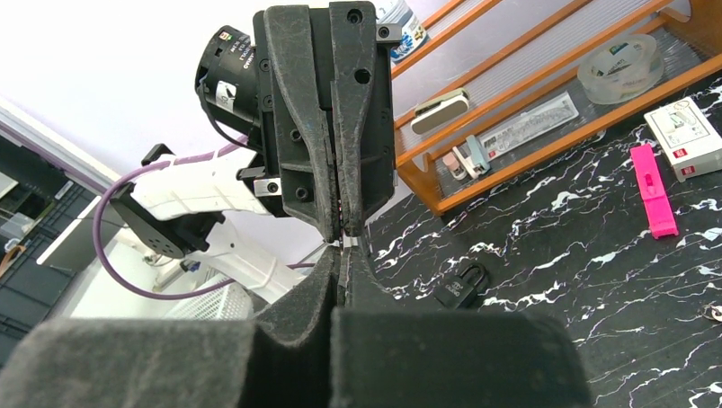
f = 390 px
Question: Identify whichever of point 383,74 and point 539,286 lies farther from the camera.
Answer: point 539,286

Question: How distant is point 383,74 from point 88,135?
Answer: 78.4 centimetres

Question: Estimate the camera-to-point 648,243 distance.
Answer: 47.3 centimetres

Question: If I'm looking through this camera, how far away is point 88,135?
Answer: 76.6 centimetres

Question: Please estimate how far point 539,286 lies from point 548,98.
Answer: 38.5 centimetres

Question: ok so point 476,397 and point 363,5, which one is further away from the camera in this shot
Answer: point 363,5

